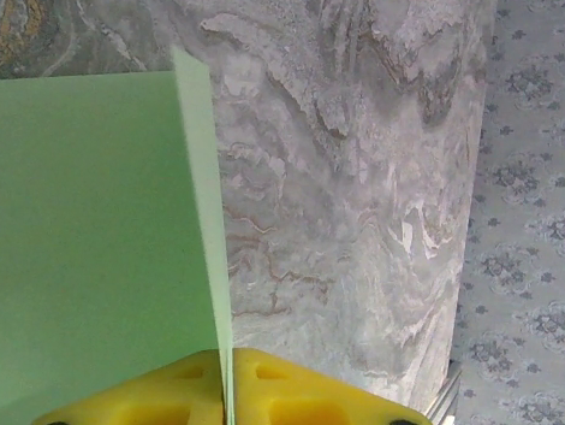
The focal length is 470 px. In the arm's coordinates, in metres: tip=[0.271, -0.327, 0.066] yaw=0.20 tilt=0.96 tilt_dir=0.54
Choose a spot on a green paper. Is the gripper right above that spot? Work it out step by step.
Green paper: at (48, 232)
Spot straight below the gripper: (96, 321)
Offset right in the image ~ -0.011 m
Offset up in the image ~ 0.024 m
Image right, in the arm's axes = (cos(yaw), sin(yaw)) = (cos(0.20), sin(0.20)) = (0.980, 0.199)
Image up, in the arm's axes = (-sin(yaw), cos(yaw)) = (-0.199, 0.980)
Move = offset right * image right + offset up * image up = -0.011 * (0.980, 0.199) + 0.024 * (-0.199, 0.980) = (-0.016, 0.021) m
Goal = tip + move = (0.271, -0.327) + (-0.016, 0.021) = (0.255, -0.306) m
Distance to move = sqrt((-0.016)**2 + 0.021**2) = 0.026 m
Lined up (within 0.02 m)? 0.026 >= 0.02, so no
